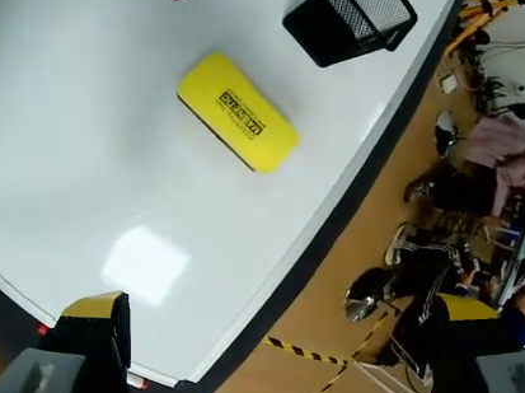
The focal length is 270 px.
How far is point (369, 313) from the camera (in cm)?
150.3
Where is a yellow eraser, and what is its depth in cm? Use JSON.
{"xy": [215, 90], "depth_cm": 20.1}
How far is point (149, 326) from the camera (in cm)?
22.3
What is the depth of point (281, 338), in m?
1.270
